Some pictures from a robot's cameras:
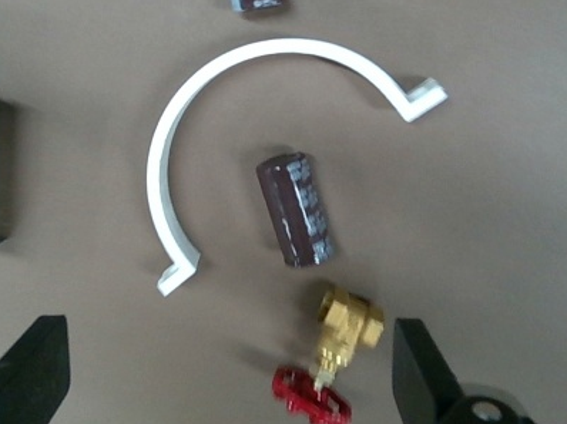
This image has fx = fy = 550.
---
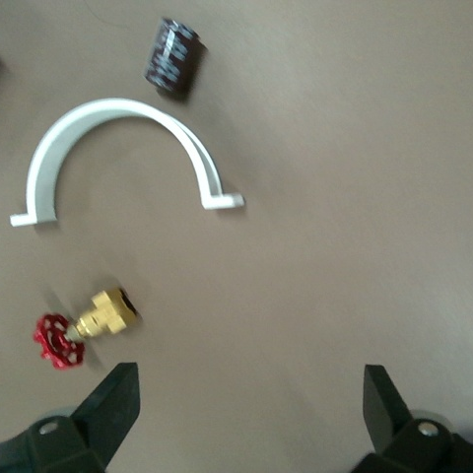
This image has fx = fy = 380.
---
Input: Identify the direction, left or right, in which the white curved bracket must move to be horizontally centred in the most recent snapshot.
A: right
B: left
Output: A
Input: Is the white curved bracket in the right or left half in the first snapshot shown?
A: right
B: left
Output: A
